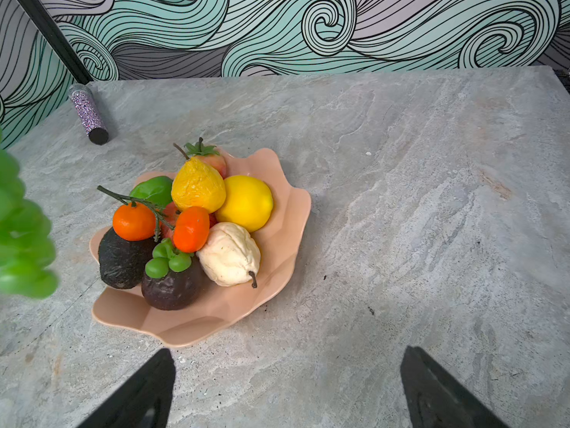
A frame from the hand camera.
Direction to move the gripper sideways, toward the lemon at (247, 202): left.
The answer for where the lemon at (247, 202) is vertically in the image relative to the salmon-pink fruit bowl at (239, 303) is up.
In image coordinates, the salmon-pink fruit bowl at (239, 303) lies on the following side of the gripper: left.
